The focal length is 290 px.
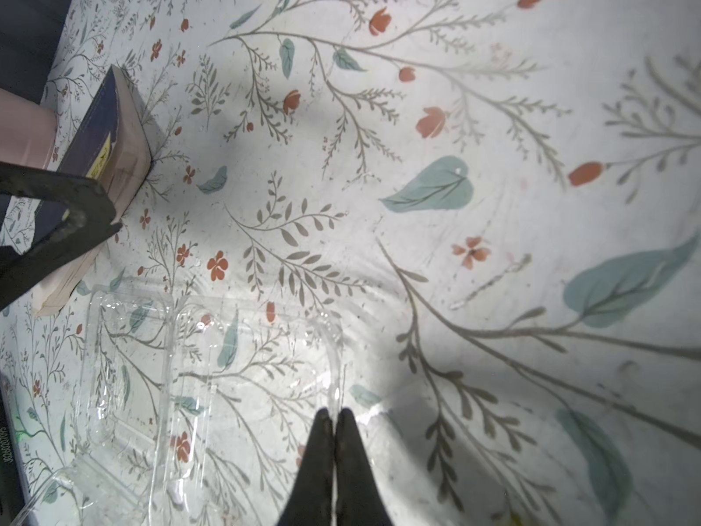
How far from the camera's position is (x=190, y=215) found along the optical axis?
0.182 metres

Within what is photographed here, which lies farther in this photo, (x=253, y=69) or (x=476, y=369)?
(x=253, y=69)

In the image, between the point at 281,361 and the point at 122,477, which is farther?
the point at 122,477

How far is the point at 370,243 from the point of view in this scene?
0.121 meters

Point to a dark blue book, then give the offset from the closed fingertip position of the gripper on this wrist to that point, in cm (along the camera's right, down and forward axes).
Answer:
[111, 136], offset (-17.4, -13.7, 11.4)

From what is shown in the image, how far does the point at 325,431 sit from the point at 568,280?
0.266 ft

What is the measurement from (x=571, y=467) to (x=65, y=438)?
0.335 meters

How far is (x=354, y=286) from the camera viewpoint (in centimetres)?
12.2

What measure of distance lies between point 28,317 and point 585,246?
1.549ft

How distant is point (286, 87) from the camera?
15.5cm

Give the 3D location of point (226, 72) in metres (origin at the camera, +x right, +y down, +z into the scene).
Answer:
(-0.079, -0.113, 0.182)

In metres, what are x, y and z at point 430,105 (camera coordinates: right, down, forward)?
(0.031, -0.057, 0.116)

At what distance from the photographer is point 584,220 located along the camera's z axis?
0.293 ft

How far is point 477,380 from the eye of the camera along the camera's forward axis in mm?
97

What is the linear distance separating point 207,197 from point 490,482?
0.184m

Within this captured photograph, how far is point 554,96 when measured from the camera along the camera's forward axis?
0.096 meters

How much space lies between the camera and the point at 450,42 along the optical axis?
11.5 cm

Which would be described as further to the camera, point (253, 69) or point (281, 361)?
point (253, 69)
